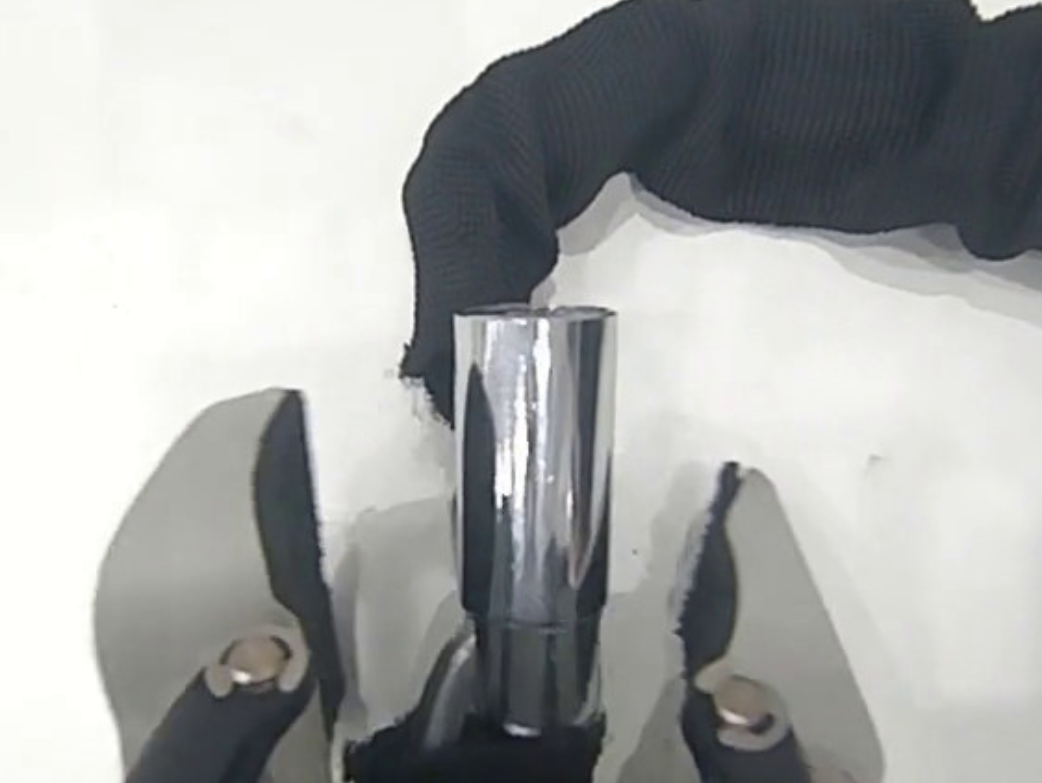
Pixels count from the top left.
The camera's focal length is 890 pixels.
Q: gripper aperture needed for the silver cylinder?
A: around 1.8 cm
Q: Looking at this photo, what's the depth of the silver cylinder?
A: around 10.2 cm
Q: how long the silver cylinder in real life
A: around 4.8 cm
